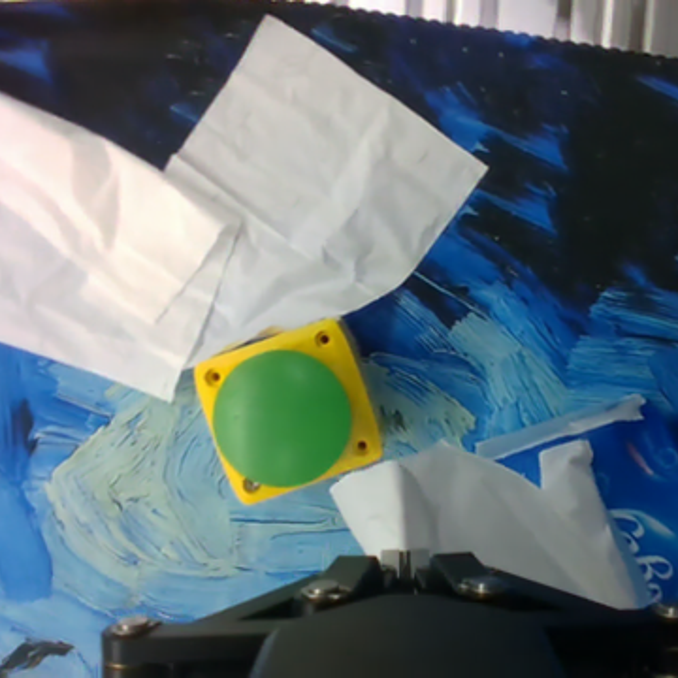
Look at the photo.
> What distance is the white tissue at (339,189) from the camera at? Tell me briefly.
The depth is 45 cm.
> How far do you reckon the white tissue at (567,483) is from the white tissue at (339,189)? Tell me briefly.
Approximately 19 cm.
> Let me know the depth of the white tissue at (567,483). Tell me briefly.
That's 38 cm.
